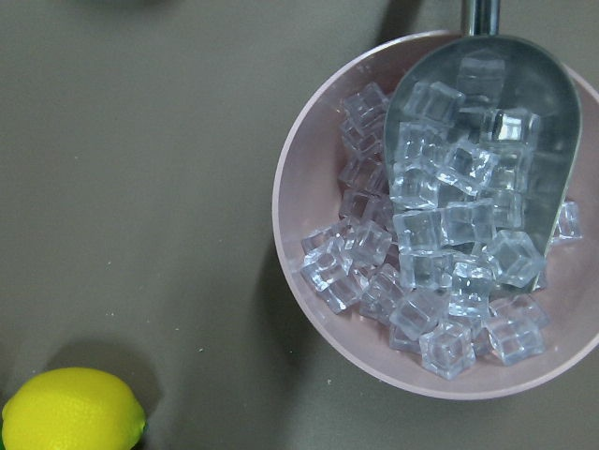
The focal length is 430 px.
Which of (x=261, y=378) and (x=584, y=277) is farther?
(x=261, y=378)

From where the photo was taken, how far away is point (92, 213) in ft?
1.117

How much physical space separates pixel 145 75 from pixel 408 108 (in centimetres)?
22.0

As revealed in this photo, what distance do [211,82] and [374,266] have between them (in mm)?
197

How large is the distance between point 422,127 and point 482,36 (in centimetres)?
5.4

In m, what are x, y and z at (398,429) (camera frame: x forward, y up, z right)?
(0.315, -0.150, 0.071)

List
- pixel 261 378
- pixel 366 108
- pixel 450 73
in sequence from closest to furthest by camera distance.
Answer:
pixel 450 73 < pixel 366 108 < pixel 261 378

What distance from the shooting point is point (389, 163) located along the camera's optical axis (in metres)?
0.253

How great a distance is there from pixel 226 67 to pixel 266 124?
57 millimetres

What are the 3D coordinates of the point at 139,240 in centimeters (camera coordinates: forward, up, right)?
(33.7, -1.3, -12.5)

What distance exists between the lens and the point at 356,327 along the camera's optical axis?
273 millimetres

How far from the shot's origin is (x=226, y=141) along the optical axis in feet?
1.123

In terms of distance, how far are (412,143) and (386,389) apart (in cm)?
18.2

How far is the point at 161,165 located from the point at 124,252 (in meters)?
0.074

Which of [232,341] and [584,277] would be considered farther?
[232,341]

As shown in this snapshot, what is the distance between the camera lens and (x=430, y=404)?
0.316m

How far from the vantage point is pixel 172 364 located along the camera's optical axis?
1.071 ft

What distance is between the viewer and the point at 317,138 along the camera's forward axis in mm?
270

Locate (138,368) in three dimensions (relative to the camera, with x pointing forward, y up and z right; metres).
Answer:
(0.327, -0.110, -0.122)

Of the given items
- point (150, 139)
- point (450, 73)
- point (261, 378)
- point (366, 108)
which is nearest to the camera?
point (450, 73)

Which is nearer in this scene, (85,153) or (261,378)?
(261,378)

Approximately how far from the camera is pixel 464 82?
0.244m

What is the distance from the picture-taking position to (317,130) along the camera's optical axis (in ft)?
0.868
